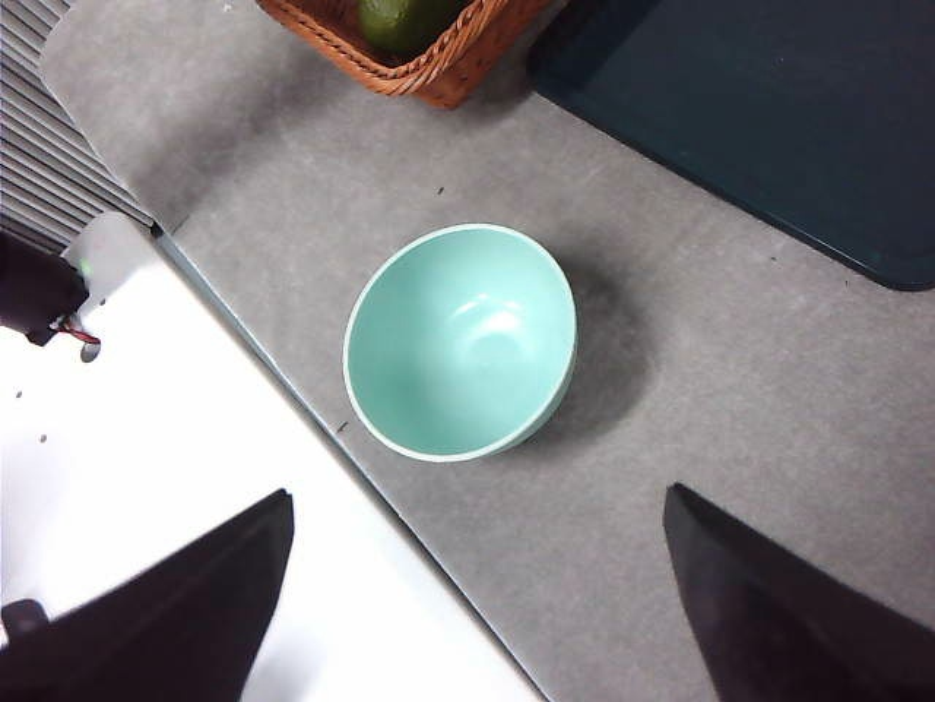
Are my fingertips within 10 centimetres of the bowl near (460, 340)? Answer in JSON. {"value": false}
